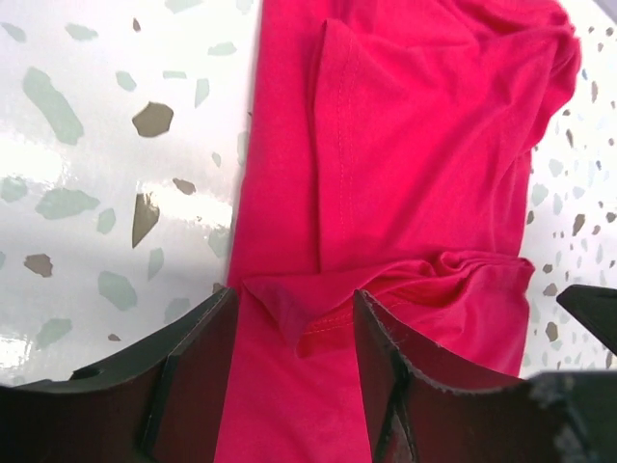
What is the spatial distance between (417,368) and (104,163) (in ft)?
0.51

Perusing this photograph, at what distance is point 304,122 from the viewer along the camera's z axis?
0.657 feet

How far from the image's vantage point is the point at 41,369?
15.8 centimetres

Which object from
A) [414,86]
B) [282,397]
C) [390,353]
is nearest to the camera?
[390,353]

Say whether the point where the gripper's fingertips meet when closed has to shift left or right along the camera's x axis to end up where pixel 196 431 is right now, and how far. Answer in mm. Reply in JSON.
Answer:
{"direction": "left", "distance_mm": 22}

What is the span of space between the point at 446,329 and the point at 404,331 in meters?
0.15

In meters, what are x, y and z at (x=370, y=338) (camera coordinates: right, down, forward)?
(0.015, 0.029, 0.104)

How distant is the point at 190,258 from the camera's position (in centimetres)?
18.4

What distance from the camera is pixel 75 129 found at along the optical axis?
0.16m

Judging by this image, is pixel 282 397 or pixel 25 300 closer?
pixel 25 300

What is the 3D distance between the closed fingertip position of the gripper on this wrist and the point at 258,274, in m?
0.05

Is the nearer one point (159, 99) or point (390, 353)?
point (390, 353)

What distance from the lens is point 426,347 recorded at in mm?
88

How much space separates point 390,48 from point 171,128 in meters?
0.13

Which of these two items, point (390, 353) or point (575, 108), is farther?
point (575, 108)

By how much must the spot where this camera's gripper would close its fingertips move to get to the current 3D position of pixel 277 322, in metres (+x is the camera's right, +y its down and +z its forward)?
(-0.011, 0.021, 0.046)

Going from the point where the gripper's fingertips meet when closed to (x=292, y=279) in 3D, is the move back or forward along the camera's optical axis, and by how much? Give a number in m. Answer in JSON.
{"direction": "forward", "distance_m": 0.045}

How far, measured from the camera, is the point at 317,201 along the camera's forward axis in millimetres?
203

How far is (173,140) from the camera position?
0.583ft

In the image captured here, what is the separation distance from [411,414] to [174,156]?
0.513 feet

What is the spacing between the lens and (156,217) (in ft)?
0.58

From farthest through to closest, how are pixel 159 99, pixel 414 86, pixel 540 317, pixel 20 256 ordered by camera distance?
1. pixel 540 317
2. pixel 414 86
3. pixel 159 99
4. pixel 20 256

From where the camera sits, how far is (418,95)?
9.24 inches

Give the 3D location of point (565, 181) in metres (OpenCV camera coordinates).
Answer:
(0.222, -0.047, 0.330)

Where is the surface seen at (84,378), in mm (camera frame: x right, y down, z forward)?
(-41, 25, 66)

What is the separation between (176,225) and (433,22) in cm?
20.2

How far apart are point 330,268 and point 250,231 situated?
0.05 m
